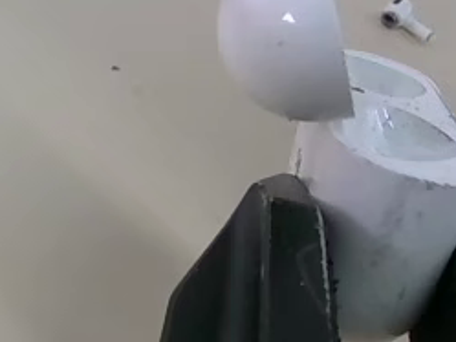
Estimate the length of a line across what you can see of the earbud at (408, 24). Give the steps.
Real span ≈ 2.7 cm
Edges: (388, 5), (426, 42)
Span in the image = √((426 − 388)² + (42 − 5)²) = 53 px
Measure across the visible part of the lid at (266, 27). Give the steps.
Real span ≈ 1.3 cm
Edges: (219, 37), (336, 14)
Span in the image = √((336 − 219)² + (37 − 14)²) = 119 px
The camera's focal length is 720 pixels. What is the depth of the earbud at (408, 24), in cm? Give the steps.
Distance = focal length × real span / span in the image = 720 × 2.7 / 53 = 36.7 cm
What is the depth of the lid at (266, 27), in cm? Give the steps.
Distance = focal length × real span / span in the image = 720 × 1.3 / 119 = 7.9 cm
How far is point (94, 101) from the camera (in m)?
0.222
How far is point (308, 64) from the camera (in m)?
0.076
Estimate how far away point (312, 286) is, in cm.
6.8
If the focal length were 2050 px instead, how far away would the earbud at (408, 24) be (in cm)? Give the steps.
Distance = focal length × real span / span in the image = 2050 × 2.7 / 53 = 104.4 cm
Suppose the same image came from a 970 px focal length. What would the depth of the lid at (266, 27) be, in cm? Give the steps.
Distance = focal length × real span / span in the image = 970 × 1.3 / 119 = 10.6 cm
